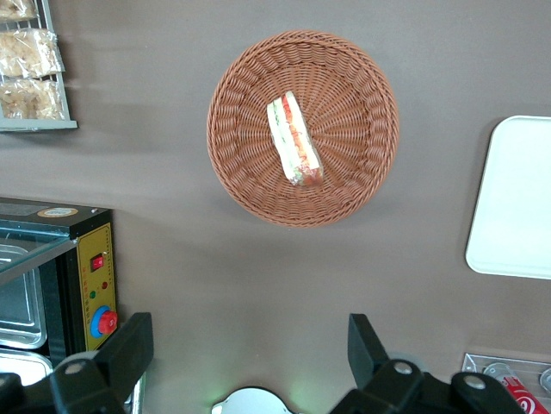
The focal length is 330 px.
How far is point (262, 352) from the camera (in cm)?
68.3
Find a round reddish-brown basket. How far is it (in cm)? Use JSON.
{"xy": [362, 180], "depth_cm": 53.7}
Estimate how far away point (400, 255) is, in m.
0.598
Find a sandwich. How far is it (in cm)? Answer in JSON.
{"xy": [294, 141], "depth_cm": 47.1}
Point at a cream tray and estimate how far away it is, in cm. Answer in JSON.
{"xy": [516, 198], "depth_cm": 54.8}
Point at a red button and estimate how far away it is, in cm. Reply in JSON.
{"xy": [97, 262], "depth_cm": 61.3}
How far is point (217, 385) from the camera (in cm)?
71.8
